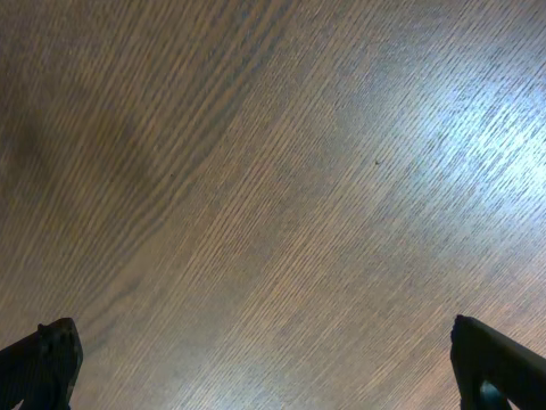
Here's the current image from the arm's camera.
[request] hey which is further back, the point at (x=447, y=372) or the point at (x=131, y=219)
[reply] the point at (x=447, y=372)
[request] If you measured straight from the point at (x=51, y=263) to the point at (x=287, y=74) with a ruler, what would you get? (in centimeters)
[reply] 18 cm
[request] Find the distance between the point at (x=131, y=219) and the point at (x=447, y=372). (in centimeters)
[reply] 25 cm
